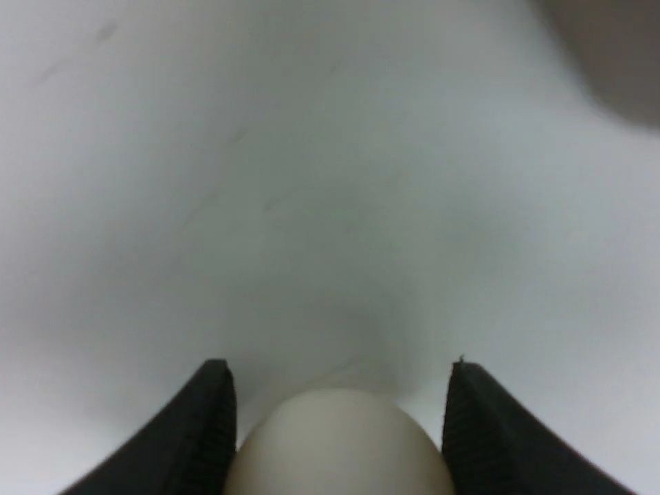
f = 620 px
How far away from the viewer does the spot at pixel column 202, row 139 sit? A rough figure will do.
12 cm.
How far away from the viewer does the spot at pixel column 633, row 141 sit? A rough figure will do.
14 cm.
How far away from the viewer does the spot at pixel column 317, row 359 sit? A rough figure will do.
13 cm.
How far away from the viewer does the spot at pixel column 314, row 329 sit? A rough figure will do.
13 cm.
How far away from the viewer does the spot at pixel column 140, row 159 sit? A rough figure will do.
12 cm.
How far away from the viewer does the spot at pixel column 267, row 234 sit? A rough figure will do.
13 cm.
